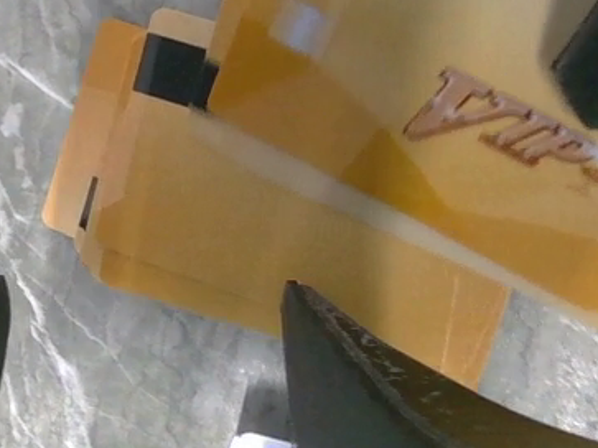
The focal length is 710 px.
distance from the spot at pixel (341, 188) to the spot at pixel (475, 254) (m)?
Roughly 0.026 m.
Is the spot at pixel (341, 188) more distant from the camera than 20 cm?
no
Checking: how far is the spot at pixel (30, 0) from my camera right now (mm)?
Estimated at 161 mm.
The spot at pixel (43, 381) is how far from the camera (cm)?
Estimated at 18.2 cm.
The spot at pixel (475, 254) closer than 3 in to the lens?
no
